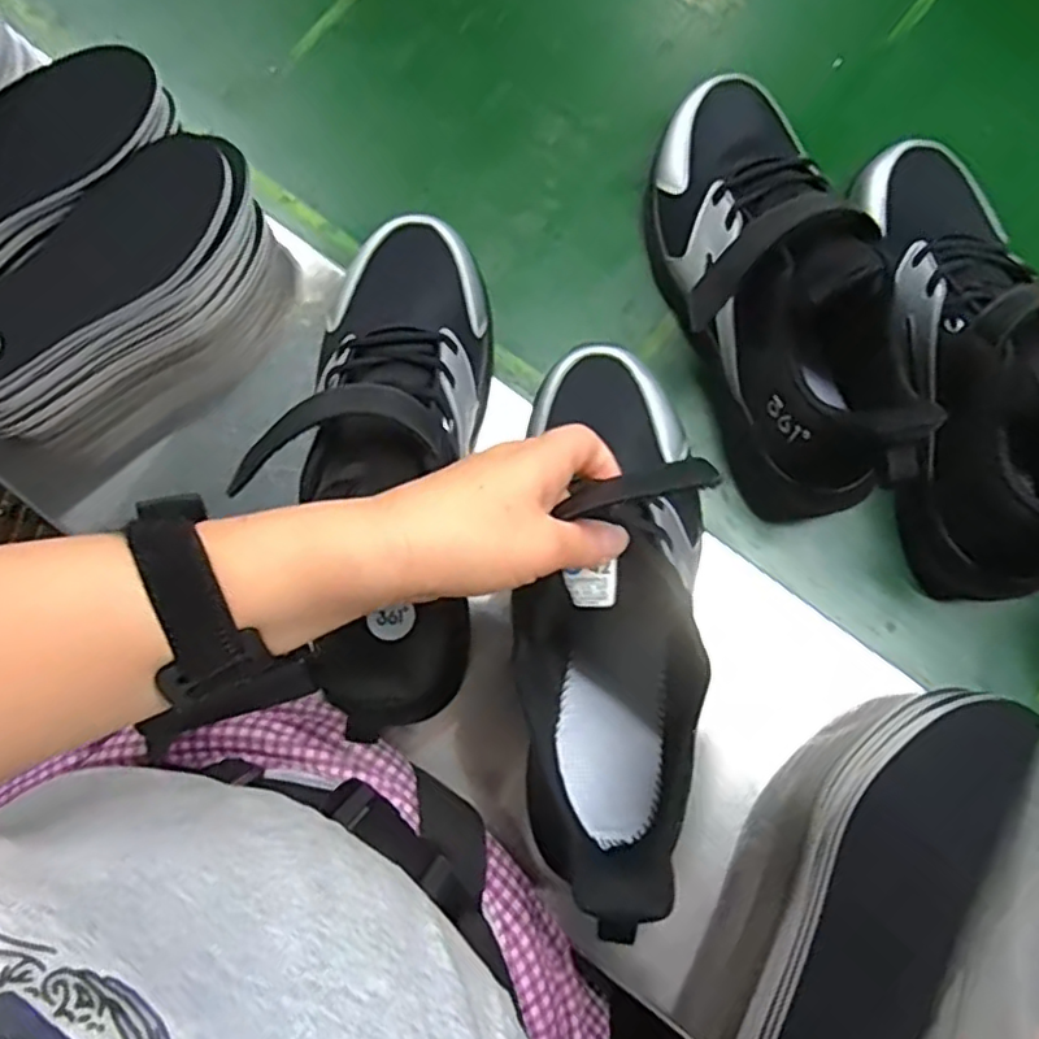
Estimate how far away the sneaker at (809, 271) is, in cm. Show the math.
Edges: (697, 87), (865, 498)
Real size parallel to the image plane ≈ 26.4 cm
Size in pixels = sqrt((865 - 697)^2 + (498 - 87)^2) = 444 px
Focal length ≈ 760 px
Depth = focal length * real size / size in pixels = 760 * 26.4 / 444 = 45.2 cm
